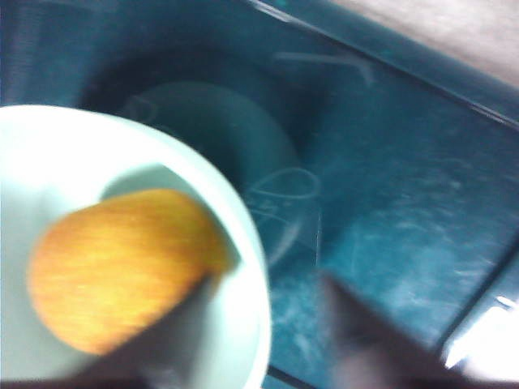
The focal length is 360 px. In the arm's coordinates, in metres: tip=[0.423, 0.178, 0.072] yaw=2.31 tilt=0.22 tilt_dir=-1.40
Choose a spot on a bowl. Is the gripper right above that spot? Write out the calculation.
Bowl: at (69, 158)
Where the gripper would land: (269, 281)
Gap right in the image ≈ -0.071 m
Gap up in the image ≈ 0.038 m
Image right, in the arm's axes = (cos(yaw), sin(yaw)) = (cos(2.31), sin(2.31)) = (-0.674, 0.739)
Image up, in the arm's axes = (-sin(yaw), cos(yaw)) = (-0.739, -0.674)
Move = gap right × image right + gap up × image up = -0.071 × (-0.674, 0.739) + 0.038 × (-0.739, -0.674) = (0.020, -0.078) m
Target = tip + move = (0.423, 0.178) + (0.020, -0.078) = (0.443, 0.100) m
Distance to move = √(0.020² + (-0.078)²) = 0.081 m
Lined up (within 0.02 m)? 0.081 ≥ 0.02, so no
